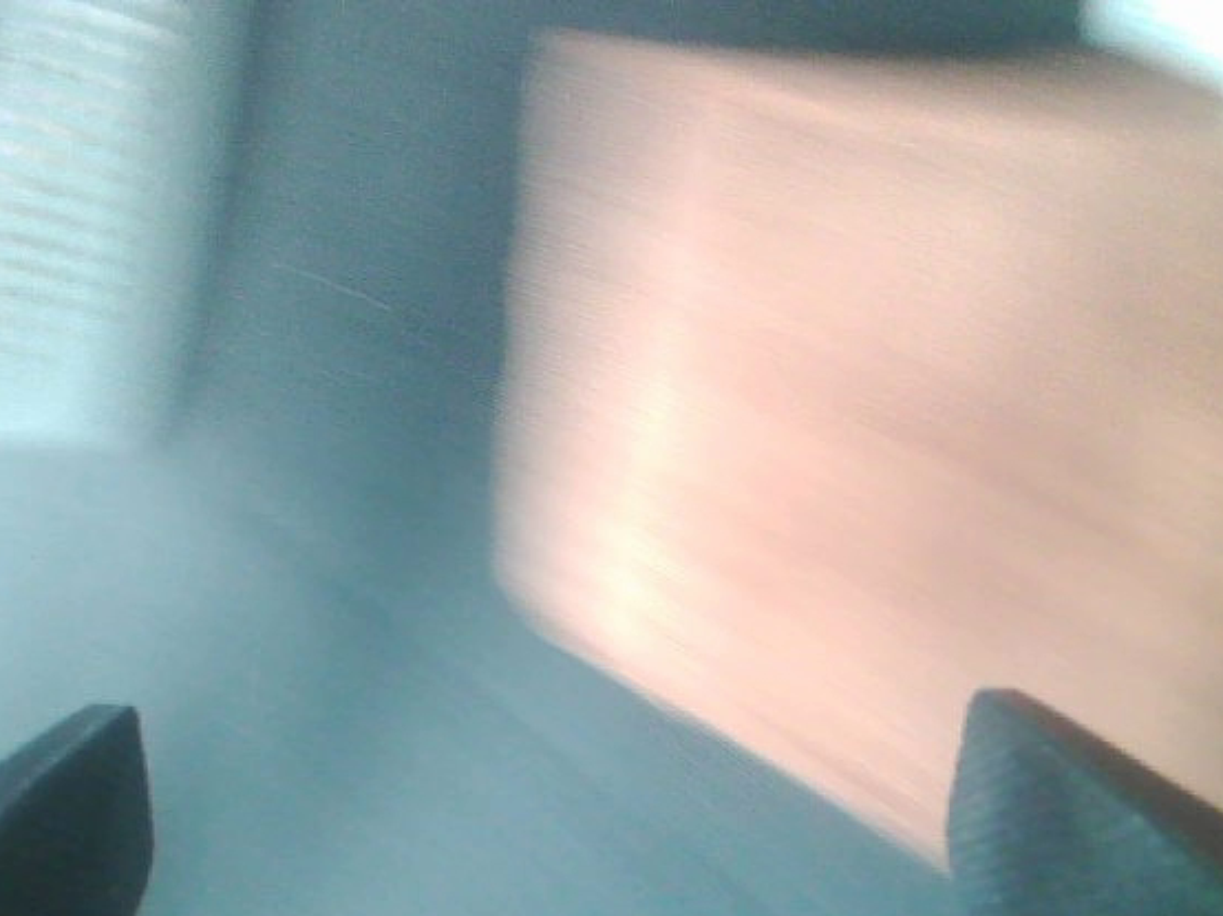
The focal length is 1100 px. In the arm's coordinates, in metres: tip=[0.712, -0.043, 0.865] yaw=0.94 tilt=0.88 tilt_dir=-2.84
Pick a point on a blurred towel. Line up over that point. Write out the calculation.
Blurred towel: at (809, 398)
Going straight down, the gripper lands at: (975, 715)
Gap right in the image ≈ -0.031 m
Gap up in the image ≈ 0.064 m
Image right, in the arm's axes = (cos(yaw), sin(yaw)) = (cos(0.94), sin(0.94)) = (0.590, 0.808)
Image up, in the arm's axes = (-sin(yaw), cos(yaw)) = (-0.808, 0.590)
Move = gap right × image right + gap up × image up = -0.031 × (0.590, 0.808) + 0.064 × (-0.808, 0.590) = (-0.070, 0.013) m
Target = tip + move = (0.712, -0.043) + (-0.070, 0.013) = (0.642, -0.030) m
Distance to move = √((-0.070)² + 0.013²) = 0.071 m
Lined up before moving (within 0.02 m)? 0.071 ≥ 0.02, so no
